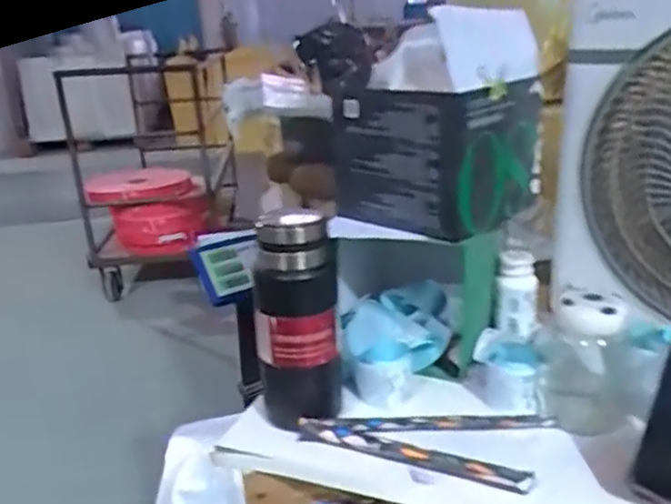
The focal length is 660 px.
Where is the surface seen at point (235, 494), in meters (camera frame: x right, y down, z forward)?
(-0.154, 0.374, 1.025)

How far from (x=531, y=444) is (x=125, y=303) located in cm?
192.9

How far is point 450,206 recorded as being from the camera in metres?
0.672

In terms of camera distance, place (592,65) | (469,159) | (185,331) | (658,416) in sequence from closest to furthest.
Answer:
(658,416) < (469,159) < (592,65) < (185,331)

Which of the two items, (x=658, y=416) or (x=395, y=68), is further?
(x=395, y=68)

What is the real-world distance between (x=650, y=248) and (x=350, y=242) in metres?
0.331

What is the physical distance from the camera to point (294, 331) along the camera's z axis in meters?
0.616

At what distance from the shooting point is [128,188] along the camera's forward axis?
2286 mm

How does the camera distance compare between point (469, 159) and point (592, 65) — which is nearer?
point (469, 159)

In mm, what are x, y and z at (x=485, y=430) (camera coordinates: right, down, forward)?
(143, 171, 634)

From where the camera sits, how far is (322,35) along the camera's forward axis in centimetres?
147.7

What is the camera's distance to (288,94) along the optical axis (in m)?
1.492

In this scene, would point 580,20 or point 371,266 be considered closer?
point 580,20

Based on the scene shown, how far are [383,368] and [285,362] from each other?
105mm

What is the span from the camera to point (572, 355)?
2.180 feet

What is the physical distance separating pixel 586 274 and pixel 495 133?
0.217m

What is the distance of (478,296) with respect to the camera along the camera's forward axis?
76.3cm

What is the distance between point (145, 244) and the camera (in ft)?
7.901

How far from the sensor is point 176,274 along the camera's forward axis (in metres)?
2.488

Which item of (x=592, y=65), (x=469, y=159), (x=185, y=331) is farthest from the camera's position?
(x=185, y=331)

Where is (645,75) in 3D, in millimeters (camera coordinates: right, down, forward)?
(323, -184, 693)

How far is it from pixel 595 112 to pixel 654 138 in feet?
0.211
